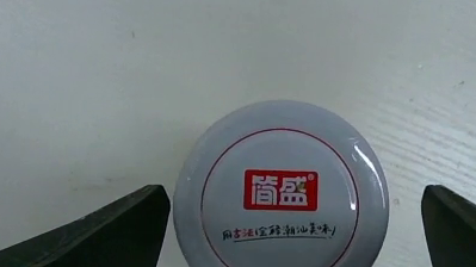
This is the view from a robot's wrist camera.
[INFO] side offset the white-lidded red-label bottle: left 3 mm
